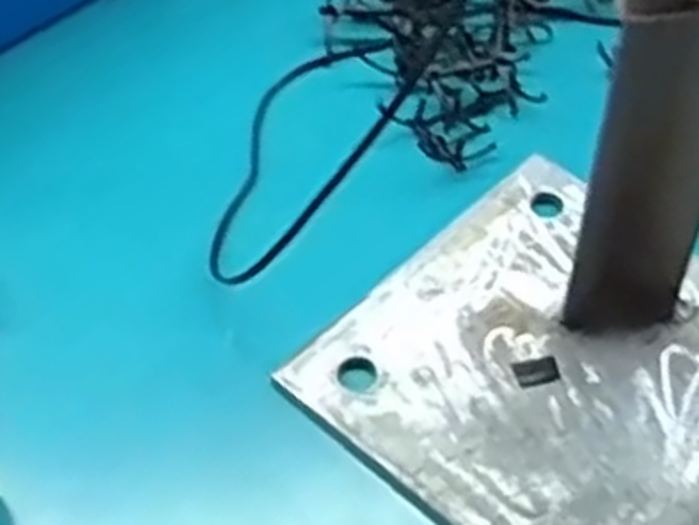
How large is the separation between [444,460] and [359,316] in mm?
86

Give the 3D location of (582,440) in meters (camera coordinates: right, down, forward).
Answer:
(0.103, 0.079, 0.505)

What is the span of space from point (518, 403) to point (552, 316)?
0.172 feet

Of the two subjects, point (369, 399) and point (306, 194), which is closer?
point (369, 399)

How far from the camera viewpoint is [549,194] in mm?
603

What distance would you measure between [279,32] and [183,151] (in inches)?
4.25

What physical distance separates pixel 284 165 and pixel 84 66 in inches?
6.24

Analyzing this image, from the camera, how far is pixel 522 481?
1.607ft

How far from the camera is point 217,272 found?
0.557 metres

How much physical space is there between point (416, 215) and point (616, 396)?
0.476ft

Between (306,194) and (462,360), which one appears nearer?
(462,360)

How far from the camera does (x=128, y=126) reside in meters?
0.652

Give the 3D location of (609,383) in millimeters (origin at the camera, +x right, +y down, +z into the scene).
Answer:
(119, 56, 522)

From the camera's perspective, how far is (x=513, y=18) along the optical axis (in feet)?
2.268

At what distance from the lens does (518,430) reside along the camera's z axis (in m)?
0.509

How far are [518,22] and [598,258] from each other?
22.4cm

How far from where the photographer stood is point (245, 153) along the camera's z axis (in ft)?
2.029

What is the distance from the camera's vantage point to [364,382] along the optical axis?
527 millimetres

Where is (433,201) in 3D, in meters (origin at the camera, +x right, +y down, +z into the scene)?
(0.045, -0.032, 0.602)

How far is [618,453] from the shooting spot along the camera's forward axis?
0.500 m
